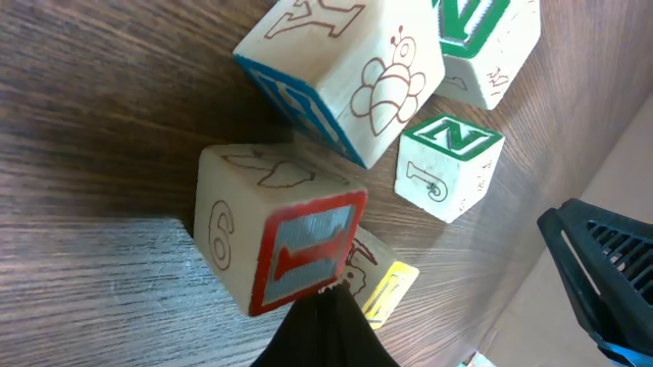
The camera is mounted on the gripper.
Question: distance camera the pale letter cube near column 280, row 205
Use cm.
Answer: 6 centimeters.

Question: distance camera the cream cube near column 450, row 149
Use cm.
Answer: 12 centimeters.

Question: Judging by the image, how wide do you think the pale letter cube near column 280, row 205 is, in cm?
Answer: About 4 centimeters across.

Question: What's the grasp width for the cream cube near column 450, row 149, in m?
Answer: Something like 0.04 meters.

